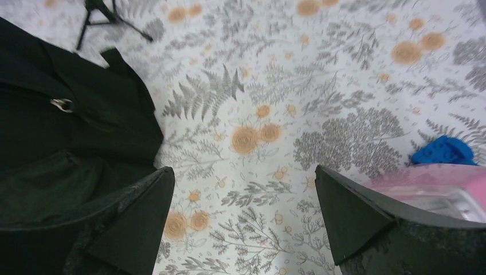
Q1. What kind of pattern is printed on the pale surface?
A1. Flowers and leaves

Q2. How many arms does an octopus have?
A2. Eight arms

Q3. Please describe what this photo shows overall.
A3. A gripper's two dark fingers reach in from the bottom over a pale surface printed with plants. A black fabric item lies on the left, while a shiny pink item and a small bright blue one are on the right.

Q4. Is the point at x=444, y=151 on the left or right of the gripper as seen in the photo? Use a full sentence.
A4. To reach the point at x=444, y=151, the hand has to go right.

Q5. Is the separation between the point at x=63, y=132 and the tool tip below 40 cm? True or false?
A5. True

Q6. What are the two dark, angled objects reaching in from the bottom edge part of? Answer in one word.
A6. Gripper

